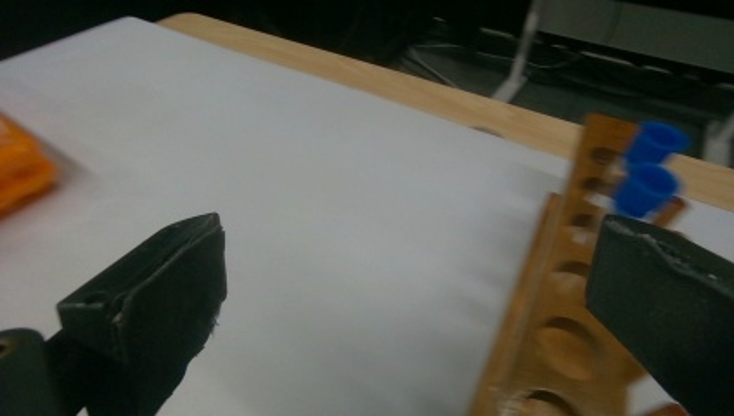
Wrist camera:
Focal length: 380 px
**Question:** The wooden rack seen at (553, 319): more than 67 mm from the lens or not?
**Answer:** yep

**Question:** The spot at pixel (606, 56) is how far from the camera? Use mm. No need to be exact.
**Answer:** The depth is 1771 mm.

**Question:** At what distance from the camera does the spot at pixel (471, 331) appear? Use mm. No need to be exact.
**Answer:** The camera is 225 mm from the spot at pixel (471, 331).

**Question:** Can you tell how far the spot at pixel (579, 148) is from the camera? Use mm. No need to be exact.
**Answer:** Around 211 mm.

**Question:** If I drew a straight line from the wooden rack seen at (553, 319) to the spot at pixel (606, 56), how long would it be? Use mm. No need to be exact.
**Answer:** Around 2094 mm.

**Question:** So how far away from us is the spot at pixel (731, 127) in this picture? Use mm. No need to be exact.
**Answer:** The spot at pixel (731, 127) sits about 1289 mm away.

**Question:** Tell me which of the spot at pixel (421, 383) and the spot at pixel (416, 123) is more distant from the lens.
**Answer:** The spot at pixel (416, 123), I'd say.

